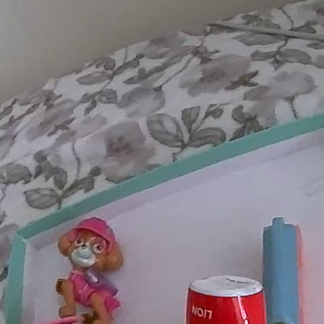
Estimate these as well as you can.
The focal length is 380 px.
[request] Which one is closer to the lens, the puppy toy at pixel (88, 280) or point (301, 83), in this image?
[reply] puppy toy at pixel (88, 280)
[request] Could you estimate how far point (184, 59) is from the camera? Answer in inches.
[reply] 16.7
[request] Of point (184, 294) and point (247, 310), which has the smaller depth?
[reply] point (247, 310)
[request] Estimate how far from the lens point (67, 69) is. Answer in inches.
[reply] 22.0
